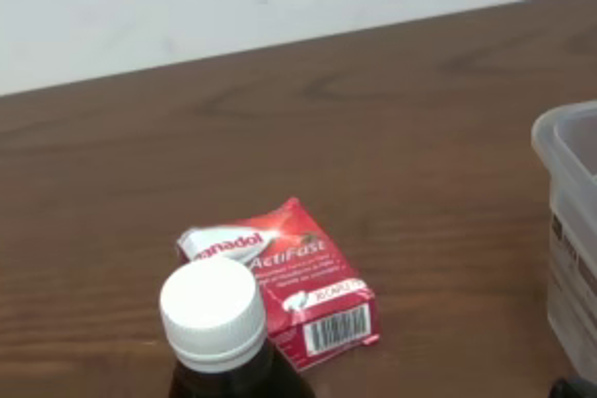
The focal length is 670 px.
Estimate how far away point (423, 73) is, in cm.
51.7
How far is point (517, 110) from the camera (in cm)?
44.6
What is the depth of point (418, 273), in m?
0.34
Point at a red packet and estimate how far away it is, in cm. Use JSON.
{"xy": [318, 297], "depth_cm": 29.4}
